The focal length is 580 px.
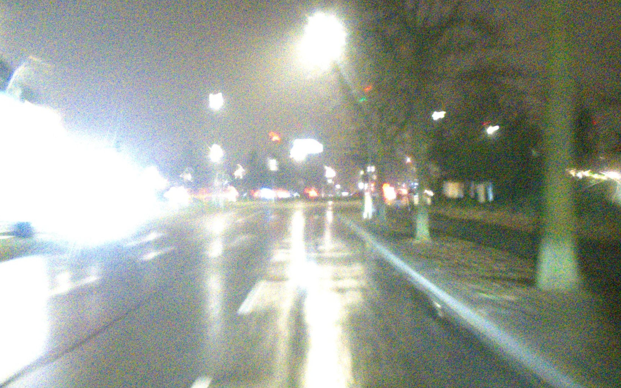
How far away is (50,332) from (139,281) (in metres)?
3.92

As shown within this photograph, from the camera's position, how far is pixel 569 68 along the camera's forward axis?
8126 mm

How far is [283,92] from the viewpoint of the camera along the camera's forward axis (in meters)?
53.3

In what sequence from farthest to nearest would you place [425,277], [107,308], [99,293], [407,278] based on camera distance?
[407,278] → [425,277] → [99,293] → [107,308]

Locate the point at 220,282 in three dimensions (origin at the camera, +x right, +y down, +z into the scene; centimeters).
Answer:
(-166, 156, 1074)

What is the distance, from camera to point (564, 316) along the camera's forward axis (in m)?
6.90

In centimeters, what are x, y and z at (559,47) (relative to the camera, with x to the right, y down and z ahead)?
(353, -198, 815)

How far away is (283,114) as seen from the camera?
53.6m

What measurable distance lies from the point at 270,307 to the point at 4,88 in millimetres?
13272

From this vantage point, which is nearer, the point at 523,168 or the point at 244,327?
the point at 244,327

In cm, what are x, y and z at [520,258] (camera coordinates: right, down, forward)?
(487, 142, 1331)

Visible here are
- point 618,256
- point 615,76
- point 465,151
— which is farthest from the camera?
point 465,151

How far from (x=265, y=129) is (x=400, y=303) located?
46.0 metres

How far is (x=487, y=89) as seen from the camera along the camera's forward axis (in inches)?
675

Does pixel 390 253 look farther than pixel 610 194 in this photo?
No

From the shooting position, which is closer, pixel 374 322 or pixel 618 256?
pixel 374 322

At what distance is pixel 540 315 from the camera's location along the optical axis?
6.91 meters

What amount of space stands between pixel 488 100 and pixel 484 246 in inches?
156

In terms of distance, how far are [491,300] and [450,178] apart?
30.8 m

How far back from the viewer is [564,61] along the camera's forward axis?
811 centimetres

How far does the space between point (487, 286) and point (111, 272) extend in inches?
294

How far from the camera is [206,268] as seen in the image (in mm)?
12683

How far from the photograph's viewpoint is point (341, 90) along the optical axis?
91.3 feet
